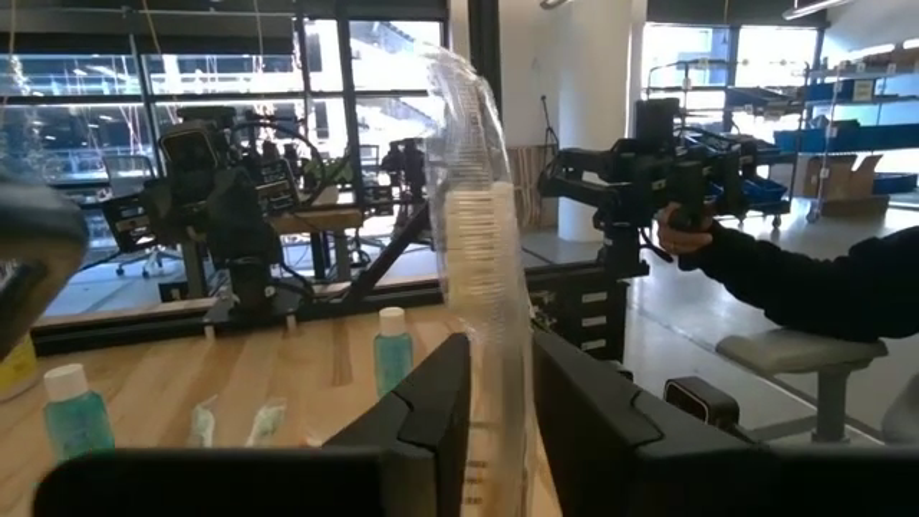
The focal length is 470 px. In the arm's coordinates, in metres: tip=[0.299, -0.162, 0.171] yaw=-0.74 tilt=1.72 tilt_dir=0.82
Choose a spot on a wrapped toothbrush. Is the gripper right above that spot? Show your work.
Wrapped toothbrush: pixel (481, 273)
Where the gripper would land: (505, 344)
Error right in the picture ≈ -0.005 m
Error up in the picture ≈ 0.001 m
Picture right, in the arm's axes = (cos(yaw), sin(yaw)) = (cos(-0.74), sin(-0.74)) = (0.738, -0.674)
Picture up, in the arm's axes = (-sin(yaw), cos(yaw)) = (0.674, 0.738)
Move = error right × picture right + error up × picture up = -0.005 × (0.738, -0.674) + 0.001 × (0.674, 0.738) = (-0.003, 0.004) m
Goal = tip + move = (0.299, -0.162) + (-0.003, 0.004) = (0.296, -0.158) m
Length of the move = √((-0.003)² + 0.004²) = 0.005 m
Lined up (within 0.02 m)? 0.005 < 0.02, so yes
